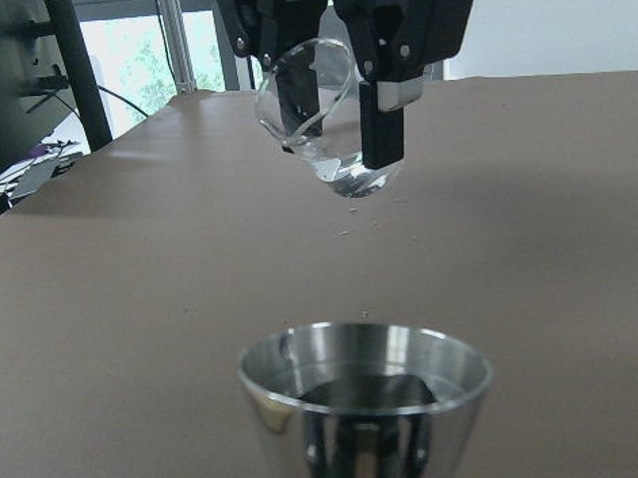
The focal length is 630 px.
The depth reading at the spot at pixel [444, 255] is 59.4 centimeters.
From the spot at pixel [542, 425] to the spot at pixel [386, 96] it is 23.4 centimeters.
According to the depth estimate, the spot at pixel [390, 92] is 28.4 centimeters from the camera.
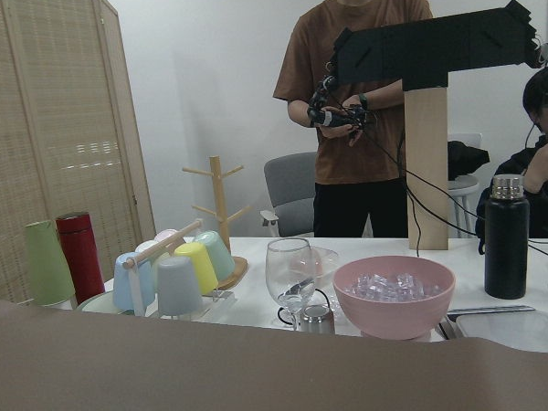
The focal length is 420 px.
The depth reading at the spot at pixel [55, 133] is 159.1 centimeters.
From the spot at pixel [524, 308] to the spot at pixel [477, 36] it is 58.1 centimeters.
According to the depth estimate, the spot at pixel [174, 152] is 270.9 centimeters from the camera.
